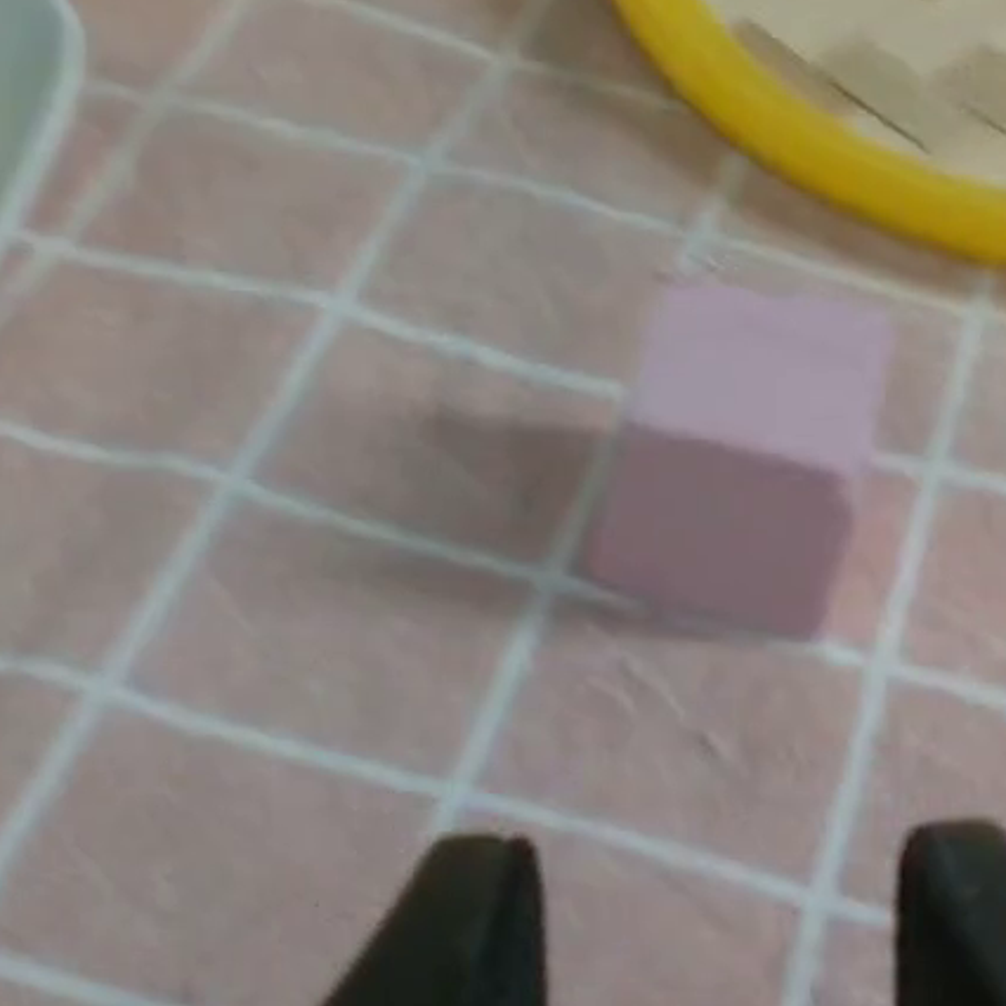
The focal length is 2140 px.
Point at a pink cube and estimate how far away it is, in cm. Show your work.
Pixel: (726, 523)
Edges: (701, 614), (780, 298)
Apparent size = √((780 - 701)² + (614 - 298)²) = 326 px
Real size ≈ 4.5 cm
Depth = focal length × real size / apparent size = 2140 × 4.5 / 326 = 29.5 cm
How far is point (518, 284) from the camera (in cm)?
34.6
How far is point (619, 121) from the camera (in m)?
0.38
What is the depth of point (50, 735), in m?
0.27
